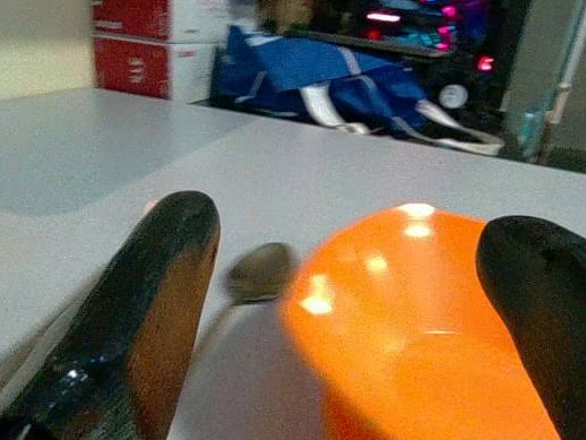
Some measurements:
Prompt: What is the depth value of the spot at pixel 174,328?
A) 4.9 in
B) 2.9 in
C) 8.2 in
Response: B) 2.9 in

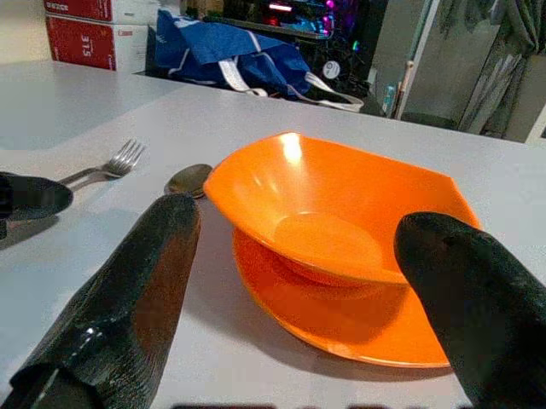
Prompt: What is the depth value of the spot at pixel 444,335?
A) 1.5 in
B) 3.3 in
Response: B) 3.3 in

